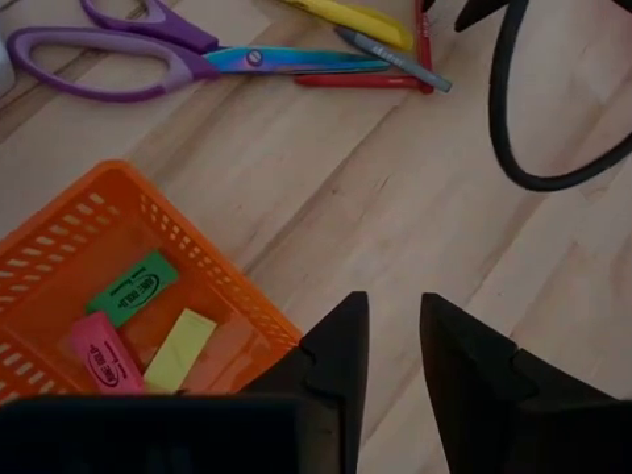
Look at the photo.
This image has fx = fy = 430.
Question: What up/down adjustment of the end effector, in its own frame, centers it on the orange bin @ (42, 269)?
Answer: Down: 0.030 m.

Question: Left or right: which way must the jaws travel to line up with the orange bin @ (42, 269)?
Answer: Left.

